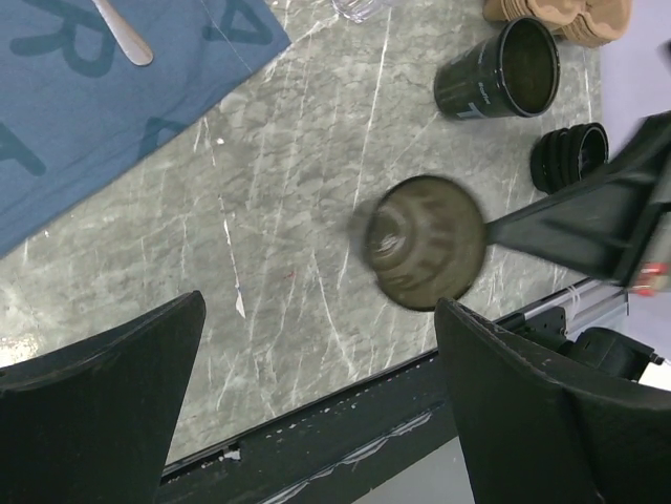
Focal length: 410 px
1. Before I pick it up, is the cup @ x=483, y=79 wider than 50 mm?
yes
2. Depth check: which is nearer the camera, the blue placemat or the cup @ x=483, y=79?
the blue placemat
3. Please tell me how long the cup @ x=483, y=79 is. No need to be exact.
115 mm
